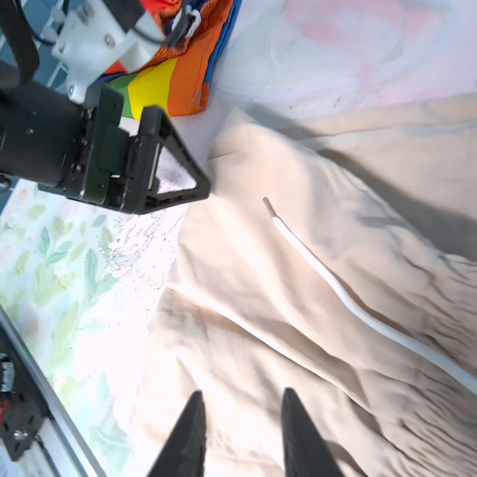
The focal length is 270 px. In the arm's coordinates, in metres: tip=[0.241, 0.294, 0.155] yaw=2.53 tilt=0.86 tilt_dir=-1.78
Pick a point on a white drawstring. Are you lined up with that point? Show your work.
White drawstring: at (327, 280)
Where the gripper would land, going straight down: (298, 367)
Gap right in the image: about 0.025 m
Gap up in the image: about 0.053 m
Image right, in the arm's axes = (cos(yaw), sin(yaw)) = (cos(2.53), sin(2.53)) = (-0.819, 0.574)
Image up, in the arm's axes = (-sin(yaw), cos(yaw)) = (-0.574, -0.819)
Move = gap right * image right + gap up * image up = 0.025 * (-0.819, 0.574) + 0.053 * (-0.574, -0.819) = (-0.051, -0.029) m
New position = tip + move = (0.241, 0.294) + (-0.051, -0.029) = (0.190, 0.265) m
Length of the move = sqrt((-0.051)^2 + (-0.029)^2) = 0.059 m
Lined up (within 0.02 m)? 0.059 >= 0.02, so no
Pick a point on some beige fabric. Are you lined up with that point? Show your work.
Beige fabric: at (306, 330)
Where the gripper would land, going straight down: (298, 367)
Gap right in the image: about 0.008 m
Gap up in the image: about 0.022 m
Image right, in the arm's axes = (cos(yaw), sin(yaw)) = (cos(2.53), sin(2.53)) = (-0.819, 0.574)
Image up, in the arm's axes = (-sin(yaw), cos(yaw)) = (-0.574, -0.819)
Move = gap right * image right + gap up * image up = 0.008 * (-0.819, 0.574) + 0.022 * (-0.574, -0.819) = (-0.019, -0.013) m
New position = tip + move = (0.241, 0.294) + (-0.019, -0.013) = (0.222, 0.281) m
Length of the move = sqrt((-0.019)^2 + (-0.013)^2) = 0.023 m
Lined up (within 0.02 m)? 0.023 >= 0.02, so no
